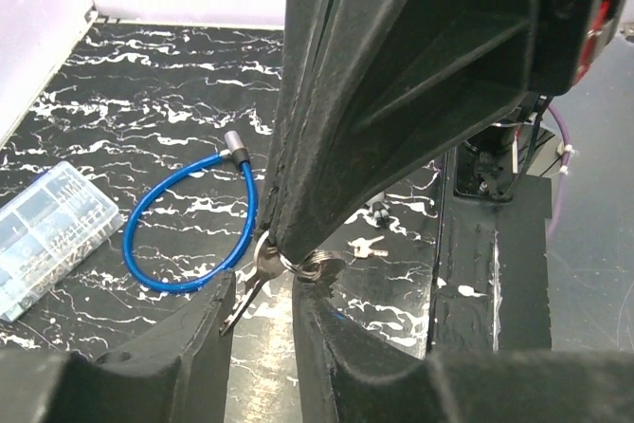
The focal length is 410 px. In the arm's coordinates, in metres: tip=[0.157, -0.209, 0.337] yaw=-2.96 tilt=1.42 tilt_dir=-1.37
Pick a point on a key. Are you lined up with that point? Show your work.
Key: pixel (267, 265)
Going straight down, the gripper lands at: (297, 409)
Offset right in the image ≈ 0.006 m (as if seen from straight overhead; perspective puts the point's pixel left of the landing spot)
Offset up in the image ≈ -0.008 m (as if seen from straight overhead; perspective puts the point's pixel above the landing spot)
Image right, in the arm's axes = (cos(yaw), sin(yaw)) = (cos(-2.96), sin(-2.96)) = (-0.984, -0.181)
Image up, in the arm's axes = (-sin(yaw), cos(yaw)) = (0.181, -0.984)
Move = offset right · image right + offset up · image up = 0.006 · (-0.984, -0.181) + (-0.008) · (0.181, -0.984) = (-0.007, 0.007) m
Goal = tip + move = (0.157, -0.209) + (-0.007, 0.007) = (0.150, -0.202) m
Length of the move = √((-0.007)² + 0.007²) = 0.010 m
Lined up (within 0.02 m)? 0.010 < 0.02, so yes
